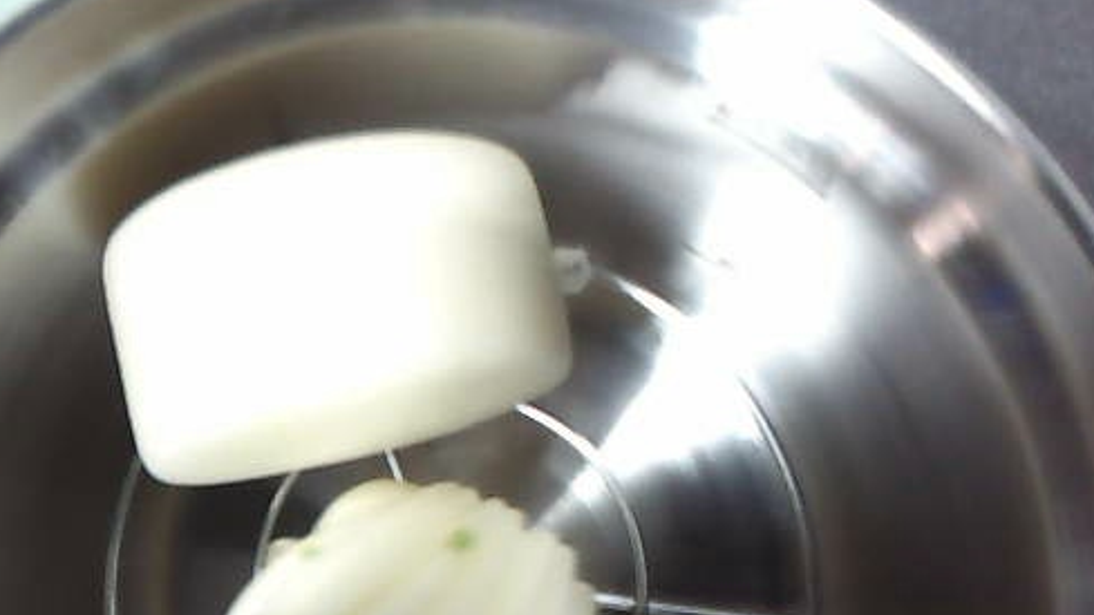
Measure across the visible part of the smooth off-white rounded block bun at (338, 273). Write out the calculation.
Actual size ~ 4.0 cm
Edges: (314, 142), (372, 455)
Size in the image = sqrt((372 - 314)**2 + (455 - 142)**2) = 318 px
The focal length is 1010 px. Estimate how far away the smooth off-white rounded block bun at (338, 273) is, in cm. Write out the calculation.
Depth = focal length * actual size / size in the image = 1010 * 4.0 / 318 = 12.7 cm
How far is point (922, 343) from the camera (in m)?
0.111
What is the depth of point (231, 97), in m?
0.126
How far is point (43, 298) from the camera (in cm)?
13.2
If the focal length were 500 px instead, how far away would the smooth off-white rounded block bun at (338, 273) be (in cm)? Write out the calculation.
Depth = focal length * actual size / size in the image = 500 * 4.0 / 318 = 6.3 cm
